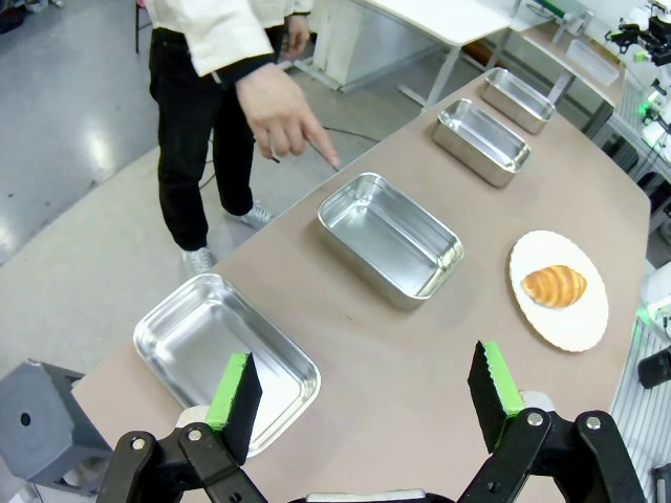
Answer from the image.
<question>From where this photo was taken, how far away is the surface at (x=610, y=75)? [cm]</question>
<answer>The camera is 119.9 centimeters from the surface at (x=610, y=75).</answer>
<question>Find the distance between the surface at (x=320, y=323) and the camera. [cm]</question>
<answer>I'd estimate 46.8 centimeters.</answer>
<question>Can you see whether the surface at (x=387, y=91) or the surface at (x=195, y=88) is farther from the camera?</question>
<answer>That would be the surface at (x=387, y=91).</answer>
